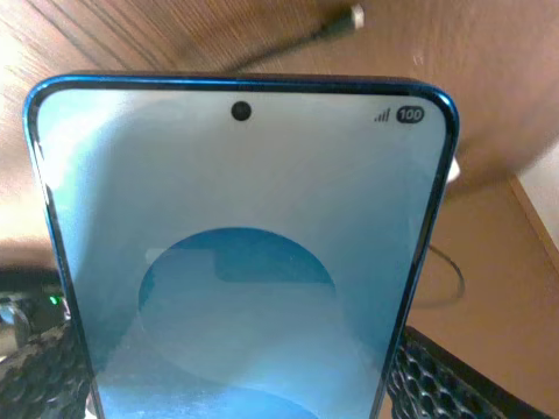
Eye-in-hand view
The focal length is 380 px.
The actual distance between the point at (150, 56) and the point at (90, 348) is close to 0.15 meters.
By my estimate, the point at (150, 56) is 0.19 meters from the camera.
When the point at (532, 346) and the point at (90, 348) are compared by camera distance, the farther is the point at (532, 346).
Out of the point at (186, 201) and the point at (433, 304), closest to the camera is the point at (186, 201).
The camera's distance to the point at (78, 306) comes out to 0.08 meters.
